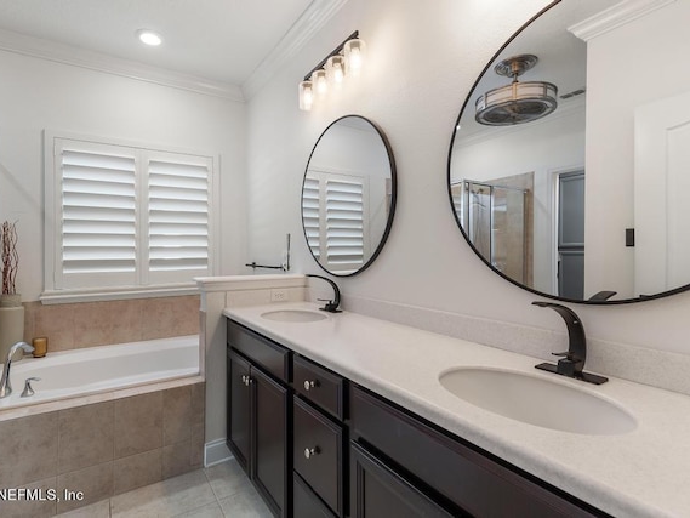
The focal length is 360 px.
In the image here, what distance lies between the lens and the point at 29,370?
2.35 metres

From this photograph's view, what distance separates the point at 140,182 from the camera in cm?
293

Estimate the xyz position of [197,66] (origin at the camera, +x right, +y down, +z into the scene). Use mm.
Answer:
(-1224, -1589, 2963)

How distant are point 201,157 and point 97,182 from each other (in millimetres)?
852

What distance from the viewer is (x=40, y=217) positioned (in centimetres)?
258

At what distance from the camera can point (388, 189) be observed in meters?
1.80

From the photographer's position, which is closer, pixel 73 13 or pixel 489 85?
pixel 489 85

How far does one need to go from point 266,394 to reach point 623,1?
1.84 m

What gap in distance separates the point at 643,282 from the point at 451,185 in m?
0.71

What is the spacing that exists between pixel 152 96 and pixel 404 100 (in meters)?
2.38

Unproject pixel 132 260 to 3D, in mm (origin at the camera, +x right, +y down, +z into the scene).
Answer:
(-1719, 10, 2886)

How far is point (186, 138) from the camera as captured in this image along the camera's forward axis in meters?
3.17

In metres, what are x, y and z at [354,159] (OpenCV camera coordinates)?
(0.05, -0.56, 2.05)

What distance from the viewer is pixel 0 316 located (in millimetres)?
2364

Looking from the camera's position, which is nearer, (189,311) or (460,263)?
(460,263)

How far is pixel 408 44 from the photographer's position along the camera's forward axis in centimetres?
169

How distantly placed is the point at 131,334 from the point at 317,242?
71.0 inches

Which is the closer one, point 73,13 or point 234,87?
point 73,13

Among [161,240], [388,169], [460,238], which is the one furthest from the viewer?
[161,240]

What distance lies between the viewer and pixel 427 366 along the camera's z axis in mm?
1103

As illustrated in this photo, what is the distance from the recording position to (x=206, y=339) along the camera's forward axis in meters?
2.13

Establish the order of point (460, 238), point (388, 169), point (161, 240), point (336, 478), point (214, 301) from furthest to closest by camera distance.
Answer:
1. point (161, 240)
2. point (214, 301)
3. point (388, 169)
4. point (460, 238)
5. point (336, 478)

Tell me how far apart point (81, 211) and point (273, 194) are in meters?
1.44
